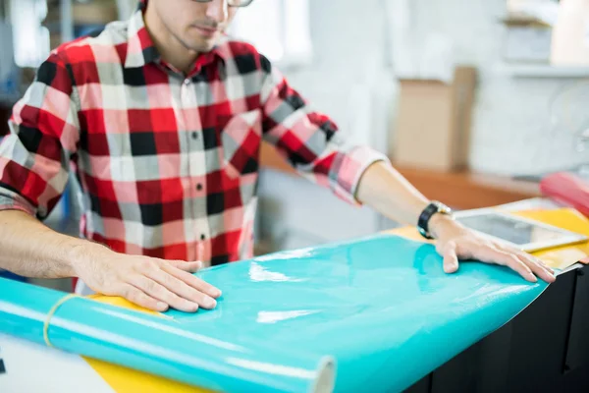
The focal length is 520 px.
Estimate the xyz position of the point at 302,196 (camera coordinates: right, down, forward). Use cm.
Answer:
(5, 0, 327)

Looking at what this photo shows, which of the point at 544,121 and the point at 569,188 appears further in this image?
the point at 544,121

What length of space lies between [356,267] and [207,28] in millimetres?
633

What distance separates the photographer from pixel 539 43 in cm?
204

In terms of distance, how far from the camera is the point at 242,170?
4.58ft

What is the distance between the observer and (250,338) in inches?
23.6

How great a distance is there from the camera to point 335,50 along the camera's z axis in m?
2.93

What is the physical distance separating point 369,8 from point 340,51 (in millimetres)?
303

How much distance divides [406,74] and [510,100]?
1.70 feet

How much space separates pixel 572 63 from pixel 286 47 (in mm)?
1804

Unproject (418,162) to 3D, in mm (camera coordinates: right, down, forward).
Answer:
(553, -151, 2320)

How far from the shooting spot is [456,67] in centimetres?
218

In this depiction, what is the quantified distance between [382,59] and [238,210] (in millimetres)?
1583

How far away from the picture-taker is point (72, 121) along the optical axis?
1125 millimetres

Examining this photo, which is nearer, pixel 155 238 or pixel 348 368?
pixel 348 368

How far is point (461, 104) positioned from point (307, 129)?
112 centimetres

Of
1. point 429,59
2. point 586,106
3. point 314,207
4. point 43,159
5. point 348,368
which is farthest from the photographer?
point 314,207

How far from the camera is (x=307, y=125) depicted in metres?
1.38

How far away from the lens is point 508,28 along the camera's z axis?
2.10 metres

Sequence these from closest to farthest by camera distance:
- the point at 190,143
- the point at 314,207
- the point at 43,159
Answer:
the point at 43,159 < the point at 190,143 < the point at 314,207

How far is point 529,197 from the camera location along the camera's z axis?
1842 mm

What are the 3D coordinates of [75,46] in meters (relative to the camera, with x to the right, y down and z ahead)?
(-0.49, -0.33, 1.16)

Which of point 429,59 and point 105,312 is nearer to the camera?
point 105,312
